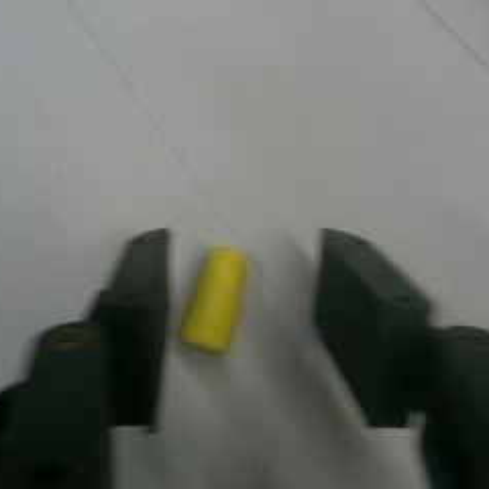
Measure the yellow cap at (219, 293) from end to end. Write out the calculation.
True size ≈ 2.5 cm
Edge pixels: (202, 347), (235, 246)
Size in pixels = √((235 - 202)² + (347 - 246)²) = 106 px
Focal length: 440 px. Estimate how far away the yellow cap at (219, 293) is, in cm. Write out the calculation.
Depth = focal length × true size / size in pixels = 440 × 2.5 / 106 = 10.4 cm
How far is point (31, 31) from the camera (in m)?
0.136
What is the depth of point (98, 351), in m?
0.063
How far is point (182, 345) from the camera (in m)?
0.109
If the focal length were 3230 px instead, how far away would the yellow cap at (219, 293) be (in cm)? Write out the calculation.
Depth = focal length × true size / size in pixels = 3230 × 2.5 / 106 = 76.2 cm
